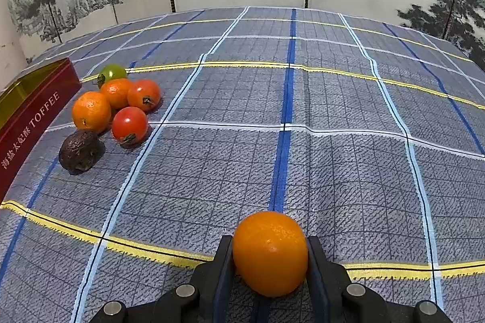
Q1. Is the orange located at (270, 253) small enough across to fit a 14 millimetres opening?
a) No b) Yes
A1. a)

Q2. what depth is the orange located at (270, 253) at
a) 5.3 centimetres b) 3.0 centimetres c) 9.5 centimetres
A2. c)

